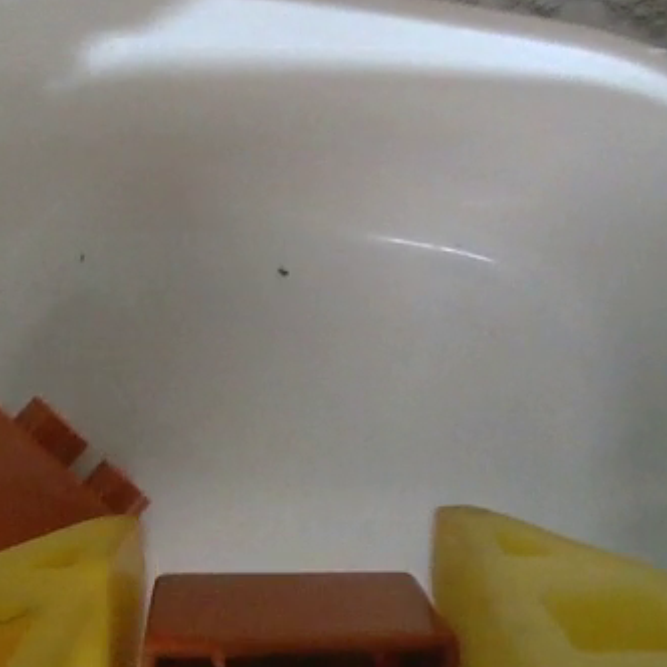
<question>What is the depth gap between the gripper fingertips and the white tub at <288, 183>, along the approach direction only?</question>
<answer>~8.2 centimetres.</answer>
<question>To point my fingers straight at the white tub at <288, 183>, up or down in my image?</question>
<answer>Up.</answer>
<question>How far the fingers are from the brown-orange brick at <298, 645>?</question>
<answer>~2.2 centimetres.</answer>
